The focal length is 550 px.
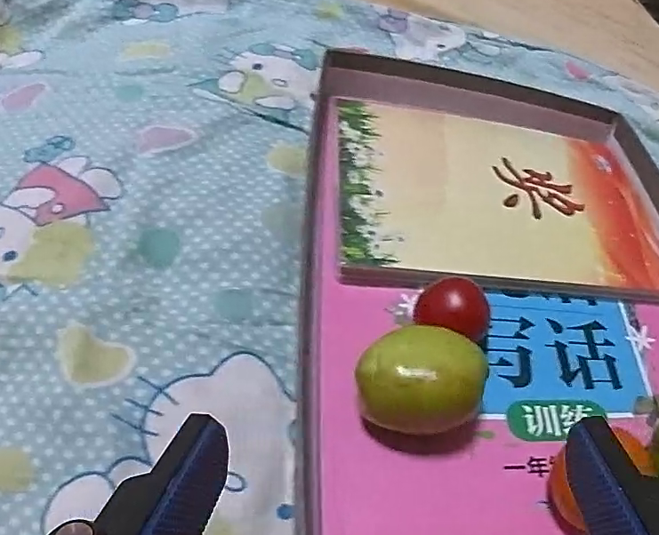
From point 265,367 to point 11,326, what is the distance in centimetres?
11.0

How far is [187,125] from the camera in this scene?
296 millimetres

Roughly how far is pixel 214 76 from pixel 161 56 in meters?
0.04

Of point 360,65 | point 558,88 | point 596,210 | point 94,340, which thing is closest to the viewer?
point 94,340

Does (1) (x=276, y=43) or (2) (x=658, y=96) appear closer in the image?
(1) (x=276, y=43)

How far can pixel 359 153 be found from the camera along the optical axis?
0.981 feet

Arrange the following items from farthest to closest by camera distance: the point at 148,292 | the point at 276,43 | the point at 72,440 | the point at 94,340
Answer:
the point at 276,43 → the point at 148,292 → the point at 94,340 → the point at 72,440

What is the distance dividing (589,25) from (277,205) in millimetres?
543

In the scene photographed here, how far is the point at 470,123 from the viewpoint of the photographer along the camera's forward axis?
342 mm

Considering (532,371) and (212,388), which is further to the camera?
(532,371)

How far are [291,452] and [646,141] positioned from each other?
0.39m

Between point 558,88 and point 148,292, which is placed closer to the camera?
point 148,292

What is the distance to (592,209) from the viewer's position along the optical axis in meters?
0.30

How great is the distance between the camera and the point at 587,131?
365 mm

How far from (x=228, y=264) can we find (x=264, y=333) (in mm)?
38

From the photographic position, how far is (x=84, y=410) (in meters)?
0.18

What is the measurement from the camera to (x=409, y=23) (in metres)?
0.43

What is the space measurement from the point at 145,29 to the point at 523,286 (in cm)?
31.9

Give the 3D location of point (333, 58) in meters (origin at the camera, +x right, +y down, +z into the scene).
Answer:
(0.000, -0.136, 0.339)

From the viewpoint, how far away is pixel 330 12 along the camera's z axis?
16.51 inches

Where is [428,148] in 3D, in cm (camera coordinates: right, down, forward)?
(5.7, -7.0, 31.2)

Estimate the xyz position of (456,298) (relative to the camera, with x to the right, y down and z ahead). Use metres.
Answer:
(0.051, 0.012, 0.218)

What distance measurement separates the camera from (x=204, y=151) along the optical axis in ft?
0.95
